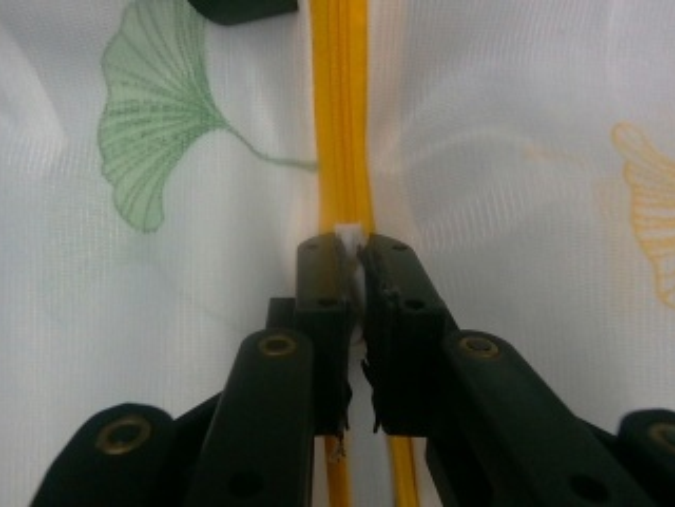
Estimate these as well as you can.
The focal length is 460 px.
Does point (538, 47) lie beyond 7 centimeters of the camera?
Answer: yes
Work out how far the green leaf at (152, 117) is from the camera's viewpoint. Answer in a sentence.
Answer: It's about 10.7 centimeters away.
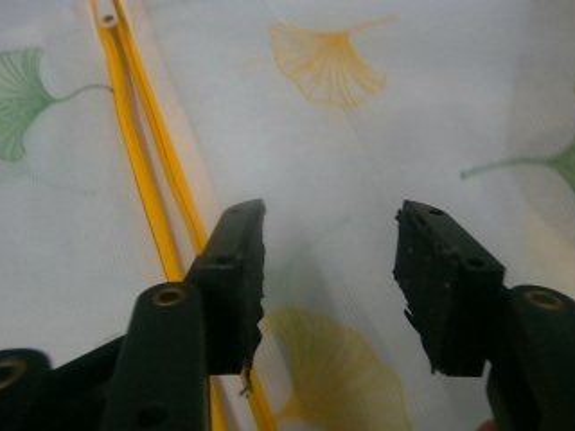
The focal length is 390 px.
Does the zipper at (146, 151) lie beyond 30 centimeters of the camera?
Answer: no
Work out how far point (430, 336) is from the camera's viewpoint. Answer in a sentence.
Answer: It's about 7.9 centimeters away.
